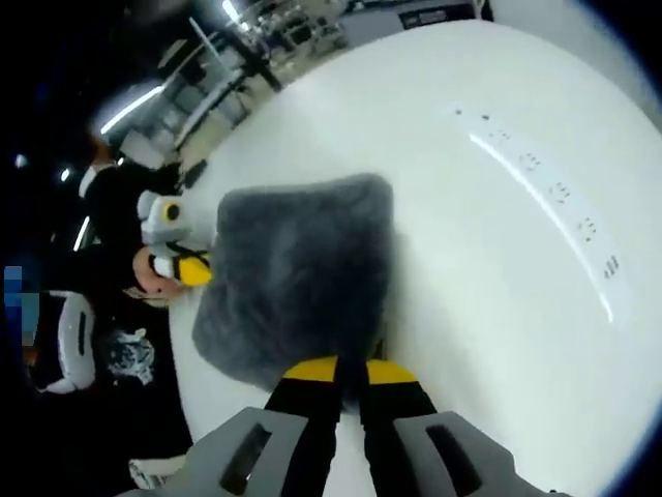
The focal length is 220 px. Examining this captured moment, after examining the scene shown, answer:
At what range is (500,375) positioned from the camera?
0.107 metres

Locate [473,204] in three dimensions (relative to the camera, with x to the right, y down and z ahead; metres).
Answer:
(0.105, -0.044, 0.155)

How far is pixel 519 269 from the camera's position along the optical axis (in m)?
0.123

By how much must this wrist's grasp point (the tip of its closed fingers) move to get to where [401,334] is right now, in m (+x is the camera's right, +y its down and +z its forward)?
(0.029, 0.000, 0.021)

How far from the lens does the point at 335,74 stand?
14.14 inches

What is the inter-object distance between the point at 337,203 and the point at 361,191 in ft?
0.077

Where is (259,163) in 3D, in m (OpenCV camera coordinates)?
(-0.148, -0.162, 0.326)

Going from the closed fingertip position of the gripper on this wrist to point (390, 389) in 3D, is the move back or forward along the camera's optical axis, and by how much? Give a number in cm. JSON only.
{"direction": "back", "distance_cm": 4.9}

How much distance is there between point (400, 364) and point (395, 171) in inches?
6.79

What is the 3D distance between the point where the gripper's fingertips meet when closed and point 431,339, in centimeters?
5.1

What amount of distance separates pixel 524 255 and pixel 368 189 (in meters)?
0.141

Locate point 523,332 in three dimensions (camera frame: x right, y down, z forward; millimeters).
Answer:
(125, 52, 109)

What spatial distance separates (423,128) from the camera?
20.3 centimetres

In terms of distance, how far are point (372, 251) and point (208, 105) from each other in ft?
1.936

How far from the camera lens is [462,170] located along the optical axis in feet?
0.552

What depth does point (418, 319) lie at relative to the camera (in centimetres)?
14.7

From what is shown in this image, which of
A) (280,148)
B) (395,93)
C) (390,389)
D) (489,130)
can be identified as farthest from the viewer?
(280,148)

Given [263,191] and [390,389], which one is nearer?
[390,389]

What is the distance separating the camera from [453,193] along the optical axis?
166 millimetres

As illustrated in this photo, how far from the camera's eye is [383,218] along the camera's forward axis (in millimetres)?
172

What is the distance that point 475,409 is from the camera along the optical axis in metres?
0.106

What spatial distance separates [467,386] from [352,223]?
15.0cm

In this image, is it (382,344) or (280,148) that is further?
(280,148)

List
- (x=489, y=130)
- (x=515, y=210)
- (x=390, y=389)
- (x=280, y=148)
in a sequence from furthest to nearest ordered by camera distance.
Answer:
(x=280, y=148), (x=489, y=130), (x=515, y=210), (x=390, y=389)

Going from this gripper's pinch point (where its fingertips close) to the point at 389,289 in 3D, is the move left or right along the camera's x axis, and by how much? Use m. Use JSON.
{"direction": "right", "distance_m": 0.022}

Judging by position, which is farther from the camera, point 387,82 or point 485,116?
point 387,82

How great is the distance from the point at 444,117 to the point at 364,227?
6.86 inches
